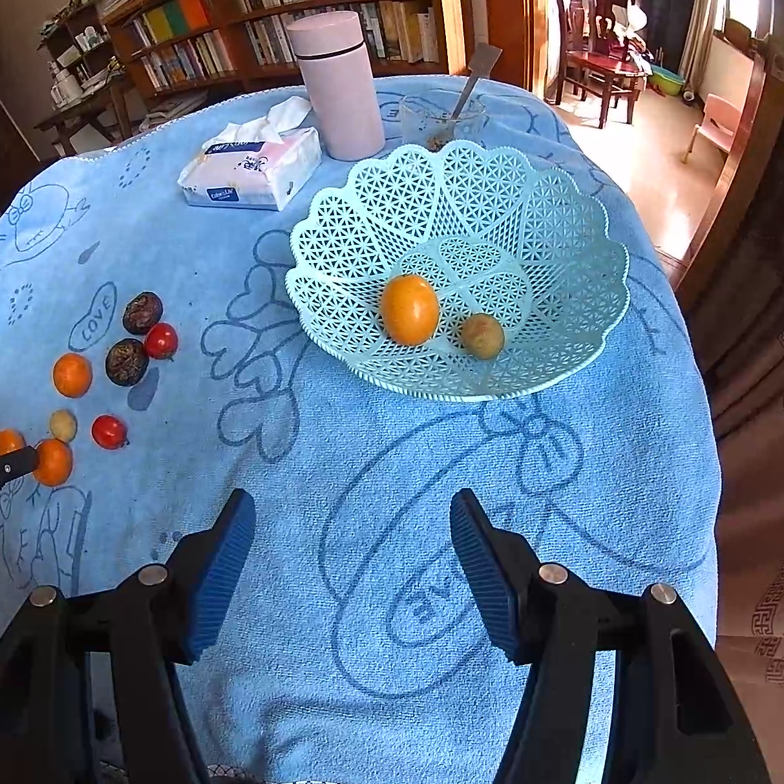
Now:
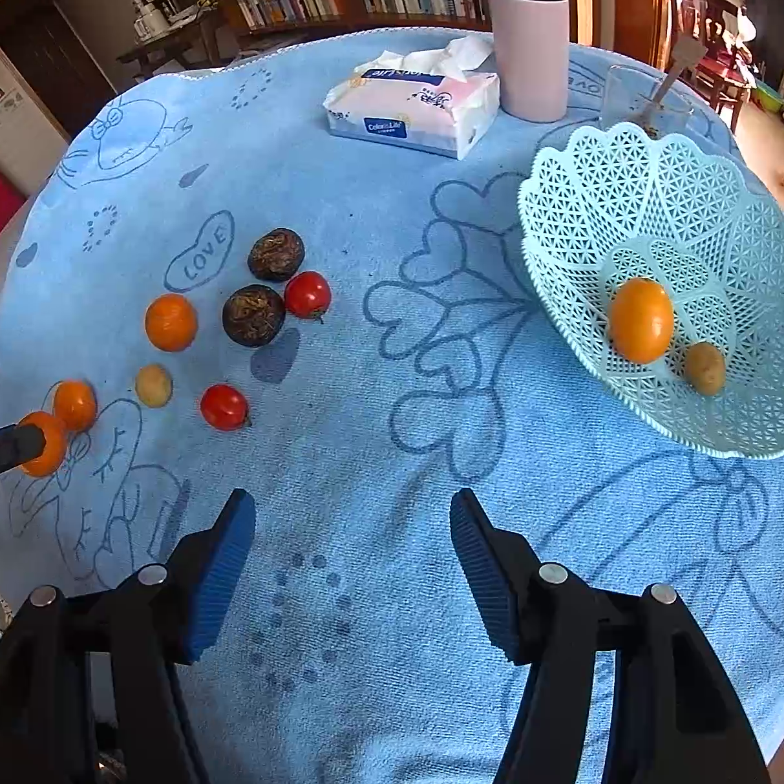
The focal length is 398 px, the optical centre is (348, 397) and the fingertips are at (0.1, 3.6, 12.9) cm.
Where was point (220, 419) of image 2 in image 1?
[108, 442]
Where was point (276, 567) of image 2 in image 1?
[150, 546]
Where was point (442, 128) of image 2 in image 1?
[260, 188]
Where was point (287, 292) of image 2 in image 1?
[147, 341]
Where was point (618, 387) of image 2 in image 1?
[366, 369]
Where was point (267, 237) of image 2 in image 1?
[134, 300]
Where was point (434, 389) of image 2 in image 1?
[247, 396]
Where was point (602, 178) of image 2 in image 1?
[388, 199]
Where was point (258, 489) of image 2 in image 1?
[135, 489]
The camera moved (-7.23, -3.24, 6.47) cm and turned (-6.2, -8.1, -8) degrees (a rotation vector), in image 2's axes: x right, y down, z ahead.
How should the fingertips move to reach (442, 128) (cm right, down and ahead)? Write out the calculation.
Same point in image 1: (260, 188)
Lens distortion: too large to triangulate
Depth: about 23.3 cm
Right of the camera: about 6.8 cm
Down from the camera: about -19.4 cm
Offset = (right, down, depth) - fingertips = (6.8, -19.4, 23.3) - (0.1, 3.6, 12.9) = (6.7, -23.0, 10.4) cm
Between the fingers? no
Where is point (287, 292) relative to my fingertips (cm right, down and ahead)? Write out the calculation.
Same point in image 1: (147, 341)
Lens distortion: too large to triangulate
Depth: about 23.2 cm
Right of the camera: about -3.7 cm
Down from the camera: about -6.3 cm
Offset = (right, down, depth) - fingertips = (-3.7, -6.3, 23.2) - (0.1, 3.6, 12.9) = (-3.8, -9.9, 10.3) cm
Between the fingers? no
